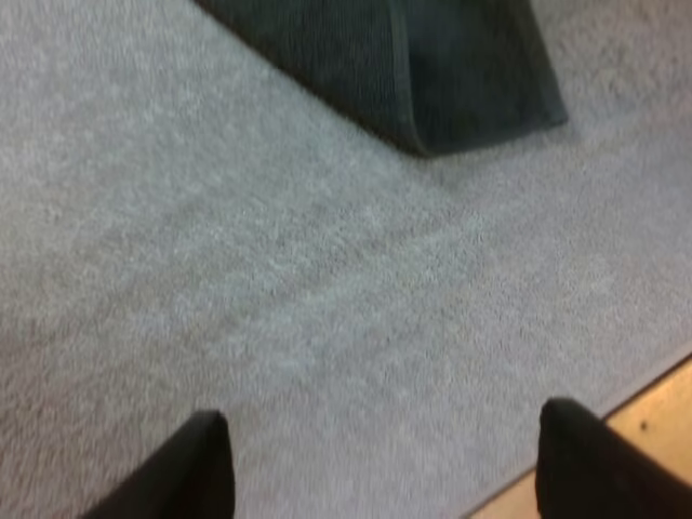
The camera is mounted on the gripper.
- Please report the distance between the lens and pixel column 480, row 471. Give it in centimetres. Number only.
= 34.9
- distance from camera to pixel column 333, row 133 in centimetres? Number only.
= 35.4
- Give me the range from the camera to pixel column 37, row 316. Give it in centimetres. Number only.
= 30.9
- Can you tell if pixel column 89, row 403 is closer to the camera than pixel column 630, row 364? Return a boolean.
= true
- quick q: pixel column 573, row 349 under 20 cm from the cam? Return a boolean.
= false
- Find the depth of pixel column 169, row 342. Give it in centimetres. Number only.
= 32.1
